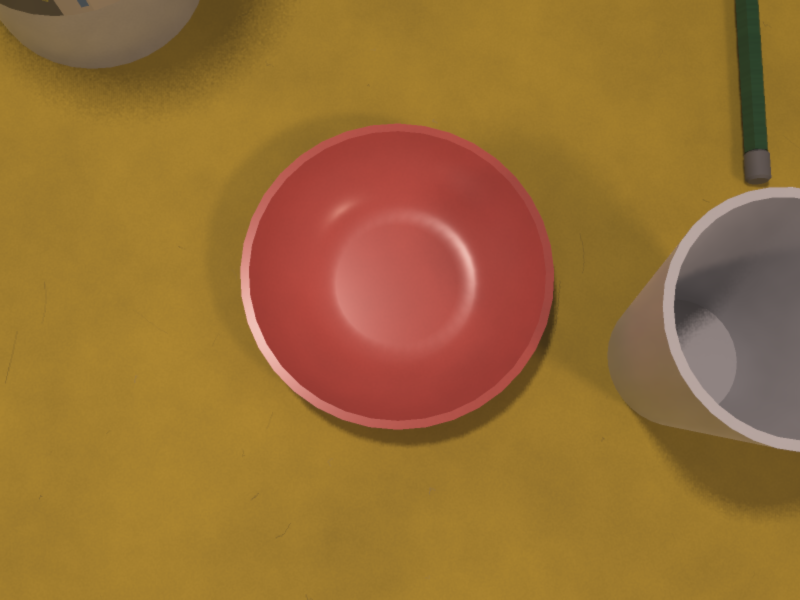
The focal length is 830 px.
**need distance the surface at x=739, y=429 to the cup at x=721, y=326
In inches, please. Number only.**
4

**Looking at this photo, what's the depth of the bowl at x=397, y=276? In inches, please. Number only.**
12

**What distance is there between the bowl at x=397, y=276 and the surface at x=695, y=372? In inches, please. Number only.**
5

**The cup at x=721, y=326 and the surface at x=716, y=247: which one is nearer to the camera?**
surface at x=716, y=247

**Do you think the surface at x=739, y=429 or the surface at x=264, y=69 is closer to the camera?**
surface at x=739, y=429

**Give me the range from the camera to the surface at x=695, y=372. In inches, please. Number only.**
12

